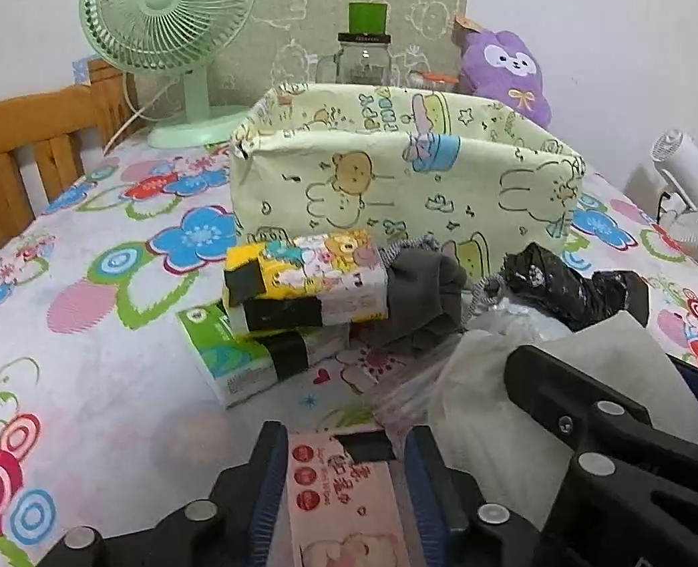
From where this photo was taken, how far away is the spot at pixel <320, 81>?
~64.0 centimeters
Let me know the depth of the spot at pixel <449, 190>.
~21.4 centimeters
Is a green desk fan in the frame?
Yes
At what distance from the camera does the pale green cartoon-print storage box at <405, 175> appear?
~20.6 centimeters
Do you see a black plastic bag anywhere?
Yes
